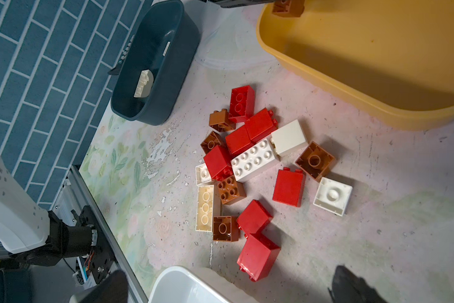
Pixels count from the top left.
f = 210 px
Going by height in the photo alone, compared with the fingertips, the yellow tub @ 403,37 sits higher.
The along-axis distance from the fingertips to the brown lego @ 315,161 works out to 16.1 cm.
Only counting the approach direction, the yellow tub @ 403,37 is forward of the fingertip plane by 20.8 cm.
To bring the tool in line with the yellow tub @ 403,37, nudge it right.
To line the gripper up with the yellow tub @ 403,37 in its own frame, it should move 20.4 cm to the right and 9.5 cm up.
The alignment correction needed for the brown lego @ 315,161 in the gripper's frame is 10.9 cm to the right and 3.0 cm down.
